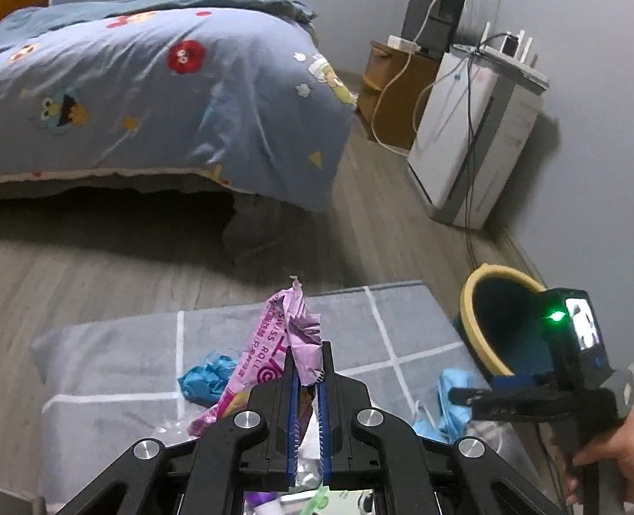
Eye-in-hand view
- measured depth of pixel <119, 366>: 29.1 cm
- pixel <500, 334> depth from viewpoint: 57.3 cm
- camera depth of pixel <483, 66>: 78.2 cm
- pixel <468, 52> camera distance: 84.2 cm
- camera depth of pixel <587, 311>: 20.8 cm
